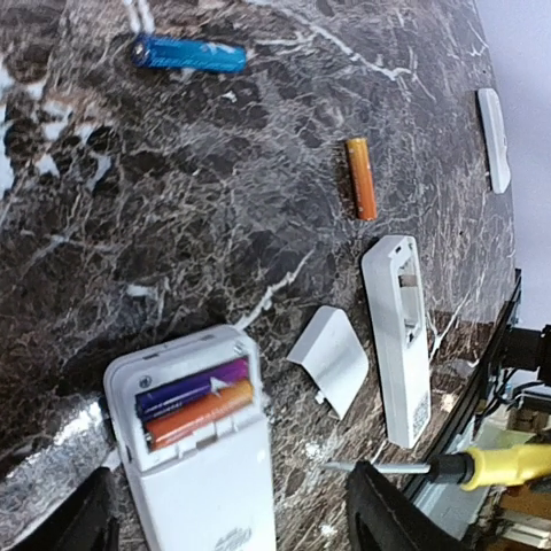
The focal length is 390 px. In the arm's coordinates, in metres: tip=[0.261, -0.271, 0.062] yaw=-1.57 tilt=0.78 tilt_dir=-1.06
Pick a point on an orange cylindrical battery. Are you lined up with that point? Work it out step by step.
Orange cylindrical battery: at (169, 429)
Going straight down, the gripper lands at: (169, 444)
Gap right in the picture ~ 0.000 m
Gap up in the picture ~ 0.005 m
Picture right, in the arm's axes = (cos(yaw), sin(yaw)) = (cos(-1.57), sin(-1.57)) = (0.001, -1.000)
Picture up, in the arm's axes = (-sin(yaw), cos(yaw)) = (1.000, 0.001)
Move = gap right * picture right + gap up * picture up = 0.000 * (0.001, -1.000) + 0.005 * (1.000, 0.001) = (0.005, 0.000) m
New position = tip + move = (0.261, -0.271) + (0.005, 0.000) = (0.266, -0.271) m
Distance to move = sqrt(0.005**2 + 0.000**2) = 0.005 m
Lined up (within 0.02 m)? 0.005 < 0.02, so yes
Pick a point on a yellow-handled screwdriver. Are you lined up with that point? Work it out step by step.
Yellow-handled screwdriver: at (475, 467)
Going straight down, the gripper lands at: (169, 444)
Gap right in the picture ~ 0.096 m
Gap up in the picture ~ -0.028 m
Picture right, in the arm's axes = (cos(yaw), sin(yaw)) = (cos(-1.57), sin(-1.57)) = (0.001, -1.000)
Picture up, in the arm's axes = (-sin(yaw), cos(yaw)) = (1.000, 0.001)
Move = gap right * picture right + gap up * picture up = 0.096 * (0.001, -1.000) + (-0.028) * (1.000, 0.001) = (-0.028, -0.096) m
New position = tip + move = (0.261, -0.271) + (-0.028, -0.096) = (0.233, -0.367) m
Distance to move = sqrt((-0.028)**2 + (-0.096)**2) = 0.100 m
Lined up (within 0.02 m)? 0.100 >= 0.02, so no
